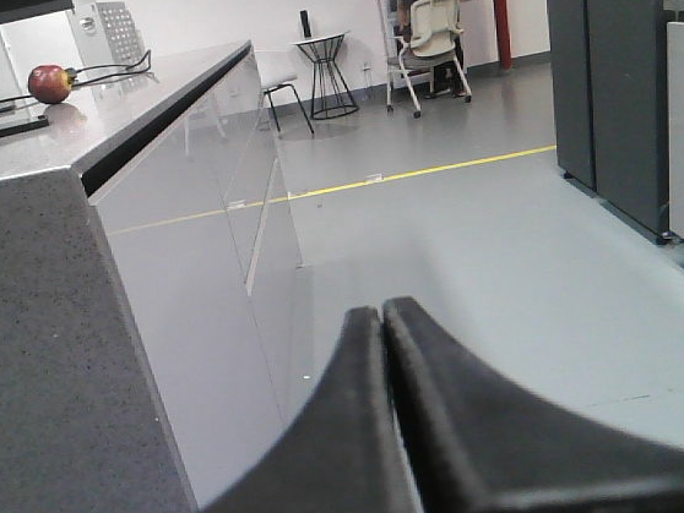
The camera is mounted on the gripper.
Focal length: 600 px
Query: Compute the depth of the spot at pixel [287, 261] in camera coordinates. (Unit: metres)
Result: 2.01 m
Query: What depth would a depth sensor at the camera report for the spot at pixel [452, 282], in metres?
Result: 2.12 m
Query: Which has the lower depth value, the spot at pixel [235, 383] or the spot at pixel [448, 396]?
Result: the spot at pixel [448, 396]
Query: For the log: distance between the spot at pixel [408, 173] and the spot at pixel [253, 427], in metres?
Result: 2.50 m
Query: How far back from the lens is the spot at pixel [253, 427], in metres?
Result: 1.08 m
